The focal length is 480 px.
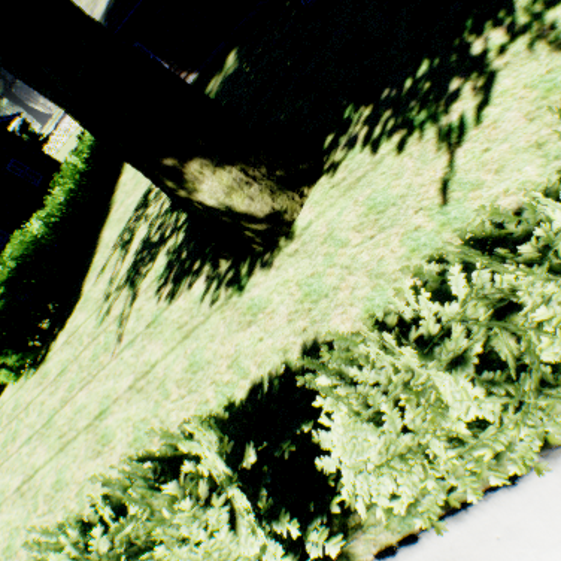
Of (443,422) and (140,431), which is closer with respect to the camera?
(443,422)

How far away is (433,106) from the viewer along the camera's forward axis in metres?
6.58

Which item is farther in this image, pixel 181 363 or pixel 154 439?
pixel 181 363

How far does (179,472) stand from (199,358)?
3.18 m

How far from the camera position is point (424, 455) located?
4.05 m

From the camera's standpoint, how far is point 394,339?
4177 mm

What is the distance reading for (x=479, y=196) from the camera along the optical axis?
5.22 meters

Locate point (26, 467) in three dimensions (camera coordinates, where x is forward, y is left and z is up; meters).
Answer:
(11.60, 5.55, -3.97)

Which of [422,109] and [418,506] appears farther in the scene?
[422,109]

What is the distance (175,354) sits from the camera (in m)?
8.90

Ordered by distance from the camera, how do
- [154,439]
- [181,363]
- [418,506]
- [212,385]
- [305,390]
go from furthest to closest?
1. [181,363]
2. [154,439]
3. [212,385]
4. [305,390]
5. [418,506]

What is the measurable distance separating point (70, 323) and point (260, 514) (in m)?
12.0

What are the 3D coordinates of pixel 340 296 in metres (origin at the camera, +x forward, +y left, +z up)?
(6.25, -0.80, -0.16)

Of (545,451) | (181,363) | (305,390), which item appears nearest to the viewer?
(545,451)

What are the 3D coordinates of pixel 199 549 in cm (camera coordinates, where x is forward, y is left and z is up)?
(451, 67, -223)

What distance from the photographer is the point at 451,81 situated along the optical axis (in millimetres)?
6529

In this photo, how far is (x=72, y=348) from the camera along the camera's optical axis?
13.5 metres

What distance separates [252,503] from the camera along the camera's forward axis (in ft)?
14.7

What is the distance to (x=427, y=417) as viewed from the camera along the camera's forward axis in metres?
3.88

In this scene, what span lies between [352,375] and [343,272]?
237 centimetres

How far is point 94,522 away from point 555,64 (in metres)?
7.50

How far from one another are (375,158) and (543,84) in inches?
99.9

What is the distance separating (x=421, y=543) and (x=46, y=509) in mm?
8072
